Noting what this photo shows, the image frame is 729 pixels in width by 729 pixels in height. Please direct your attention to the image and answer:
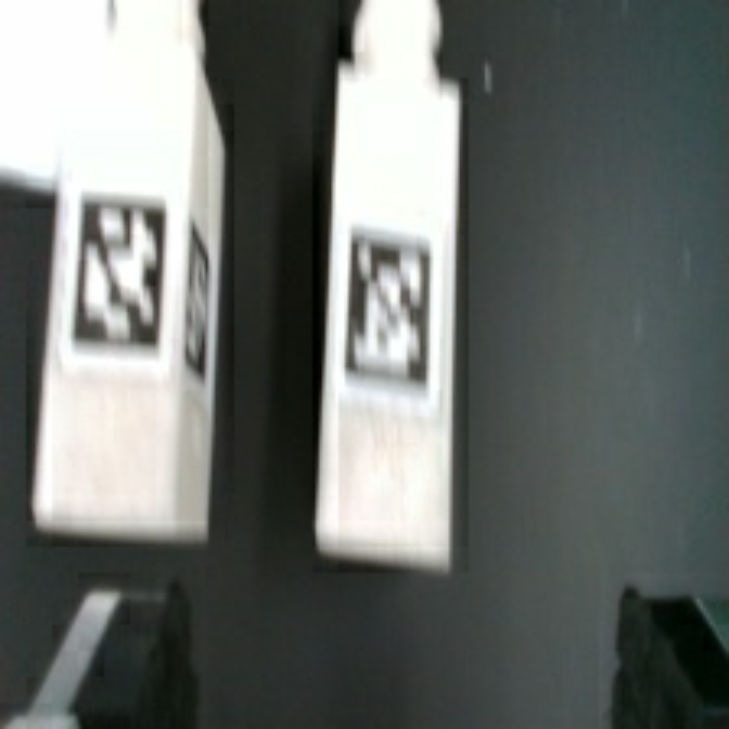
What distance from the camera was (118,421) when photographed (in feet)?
0.37

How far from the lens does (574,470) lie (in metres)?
0.15

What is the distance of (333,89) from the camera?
0.526 feet

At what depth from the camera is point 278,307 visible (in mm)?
151

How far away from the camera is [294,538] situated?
5.66 inches

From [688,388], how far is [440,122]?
92 millimetres

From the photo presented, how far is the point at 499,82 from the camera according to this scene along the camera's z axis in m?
0.16

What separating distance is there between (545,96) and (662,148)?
39 millimetres

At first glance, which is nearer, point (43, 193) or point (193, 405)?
point (193, 405)

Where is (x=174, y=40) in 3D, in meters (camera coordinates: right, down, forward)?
(-0.050, -0.046, 0.133)

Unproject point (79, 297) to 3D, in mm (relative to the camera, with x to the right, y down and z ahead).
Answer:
(-66, -8, 117)

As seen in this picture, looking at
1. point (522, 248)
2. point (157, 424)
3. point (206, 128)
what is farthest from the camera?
point (522, 248)

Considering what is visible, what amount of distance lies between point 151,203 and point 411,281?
0.203ft

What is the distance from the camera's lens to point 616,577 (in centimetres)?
14.8

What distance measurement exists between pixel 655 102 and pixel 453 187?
8.6 cm

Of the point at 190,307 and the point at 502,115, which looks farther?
the point at 502,115

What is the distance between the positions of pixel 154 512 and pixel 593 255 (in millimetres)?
131

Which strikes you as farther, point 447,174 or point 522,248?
point 522,248

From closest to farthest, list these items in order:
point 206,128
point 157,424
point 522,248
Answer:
1. point 157,424
2. point 206,128
3. point 522,248

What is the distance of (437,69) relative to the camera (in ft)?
0.54

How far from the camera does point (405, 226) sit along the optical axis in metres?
0.12

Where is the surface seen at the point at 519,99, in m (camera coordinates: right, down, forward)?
(0.048, -0.047, 0.164)
